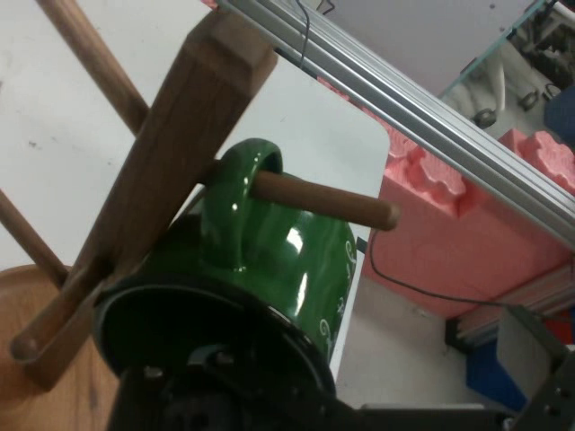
Prompt: How long is the peg seen at [322, 199], as best you can tell?
Response: 0.048 meters.

Prompt: What distance is the peg seen at [322, 199] from the camera at?
Response: 0.170 meters.

